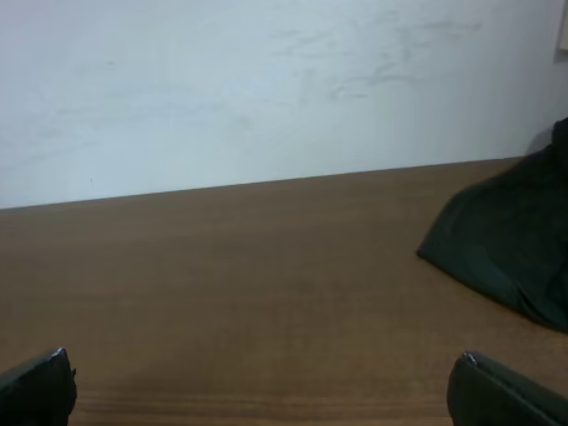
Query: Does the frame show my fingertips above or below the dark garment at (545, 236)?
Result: In the frame, the fingertips are below the dark garment at (545, 236).
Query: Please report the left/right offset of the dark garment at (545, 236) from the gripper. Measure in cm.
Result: 28.0 cm right, roughly.
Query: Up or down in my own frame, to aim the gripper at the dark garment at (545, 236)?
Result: Go down.
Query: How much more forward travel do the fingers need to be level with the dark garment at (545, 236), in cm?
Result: The dark garment at (545, 236): 28.5 cm.
